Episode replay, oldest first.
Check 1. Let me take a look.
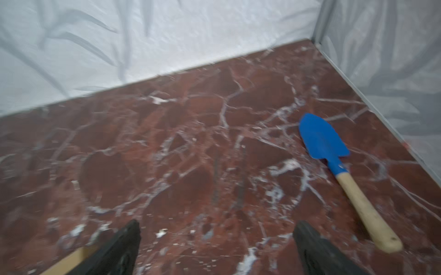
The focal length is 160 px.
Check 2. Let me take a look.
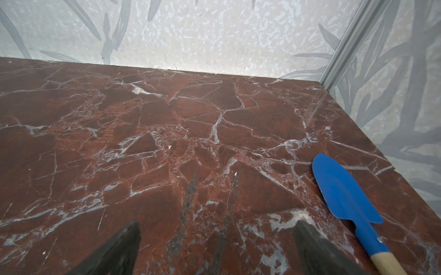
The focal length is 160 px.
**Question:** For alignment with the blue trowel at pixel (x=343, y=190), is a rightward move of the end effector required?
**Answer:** yes

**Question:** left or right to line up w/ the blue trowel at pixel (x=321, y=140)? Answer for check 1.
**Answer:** right

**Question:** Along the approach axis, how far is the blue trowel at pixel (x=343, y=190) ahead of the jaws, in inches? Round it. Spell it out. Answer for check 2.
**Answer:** three inches

